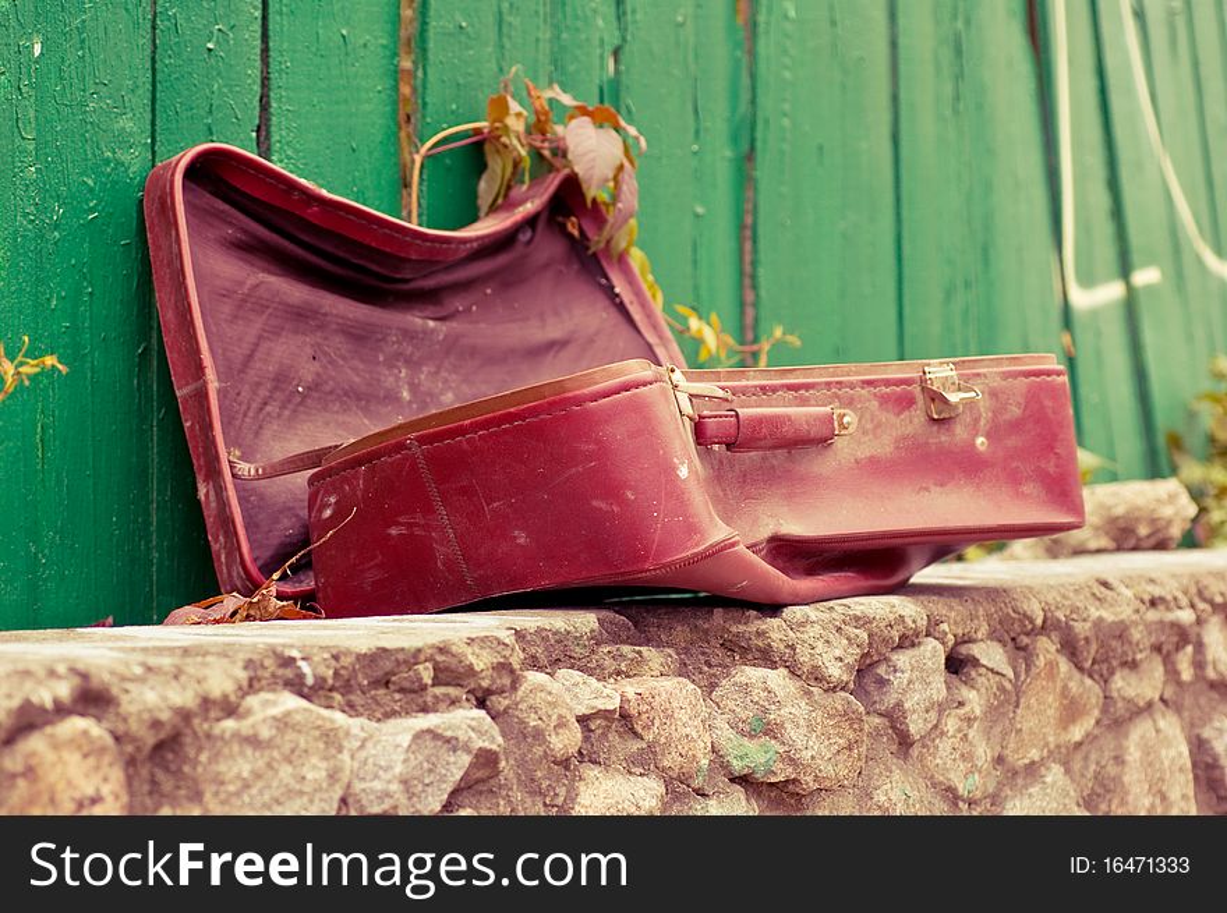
Query: Tell me the actual length of the dried leaf at 255,601. I need it in cm. Round it. Write numbers in words.
Result: Fifteen centimetres.
Query: The length of the rough stone block at 787,731 is what in cm? Round it. Write numbers in words.
Result: Eleven centimetres.
